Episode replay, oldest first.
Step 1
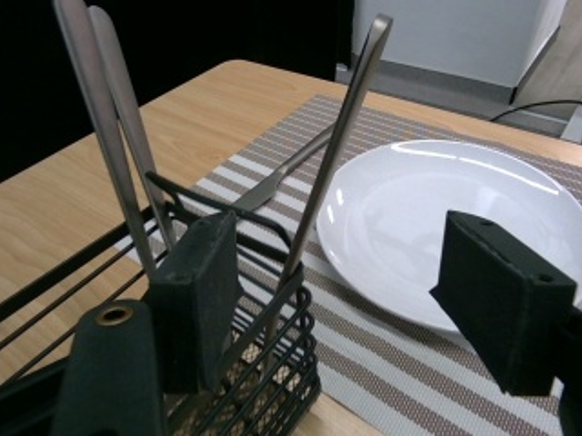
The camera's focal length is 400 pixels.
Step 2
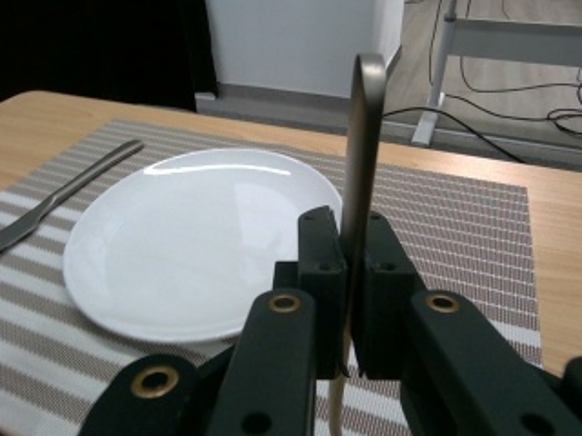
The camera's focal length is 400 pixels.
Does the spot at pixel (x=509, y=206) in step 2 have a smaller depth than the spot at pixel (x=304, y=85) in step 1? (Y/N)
Y
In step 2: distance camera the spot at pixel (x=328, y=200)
Roughly 12.3 inches
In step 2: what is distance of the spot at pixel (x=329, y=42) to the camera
Roughly 64.8 inches
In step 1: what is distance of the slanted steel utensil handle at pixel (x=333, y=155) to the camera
Roughly 4.3 inches
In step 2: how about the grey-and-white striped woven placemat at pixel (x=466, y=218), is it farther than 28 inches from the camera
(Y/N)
N
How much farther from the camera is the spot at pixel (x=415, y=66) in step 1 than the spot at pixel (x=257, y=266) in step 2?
58.9 inches
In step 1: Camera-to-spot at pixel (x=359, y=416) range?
Roughly 8.5 inches
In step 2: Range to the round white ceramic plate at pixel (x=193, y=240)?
Roughly 11.8 inches
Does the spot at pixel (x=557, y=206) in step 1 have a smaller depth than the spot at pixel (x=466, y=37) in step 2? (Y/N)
Y
